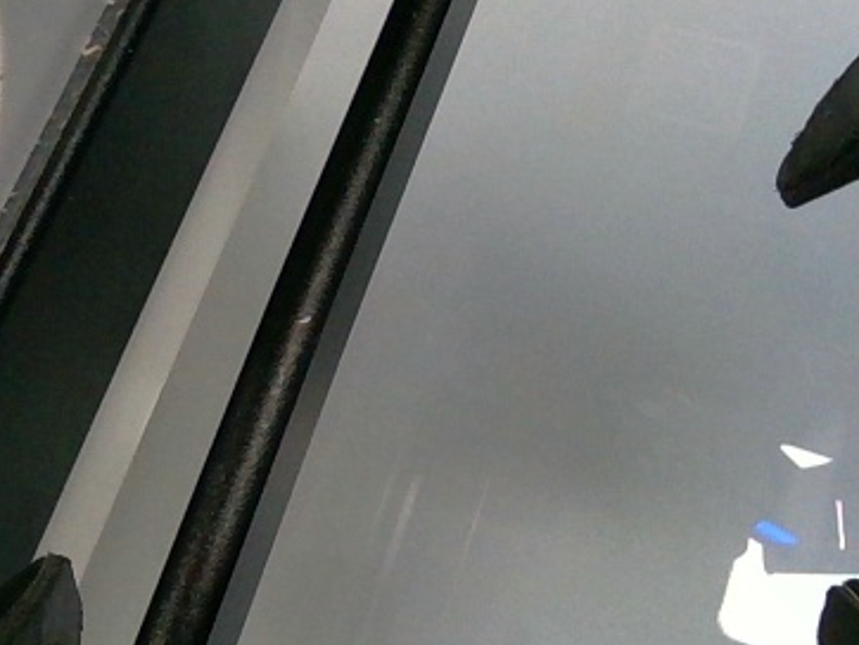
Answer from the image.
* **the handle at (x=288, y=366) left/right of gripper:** left
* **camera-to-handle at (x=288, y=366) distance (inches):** 4
